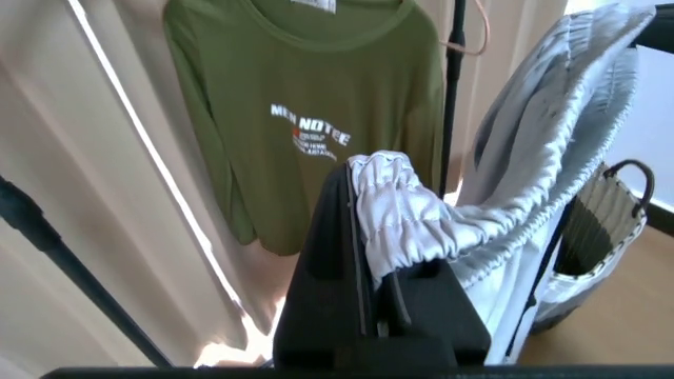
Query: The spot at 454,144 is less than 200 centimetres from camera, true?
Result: Yes
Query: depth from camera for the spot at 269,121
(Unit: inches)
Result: 22.8 inches
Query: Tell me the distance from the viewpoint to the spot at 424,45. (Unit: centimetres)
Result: 39.3 centimetres
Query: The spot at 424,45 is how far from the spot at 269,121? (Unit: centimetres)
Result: 28.7 centimetres
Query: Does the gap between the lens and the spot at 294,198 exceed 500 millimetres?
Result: Yes
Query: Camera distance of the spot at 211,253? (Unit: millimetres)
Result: 816 millimetres
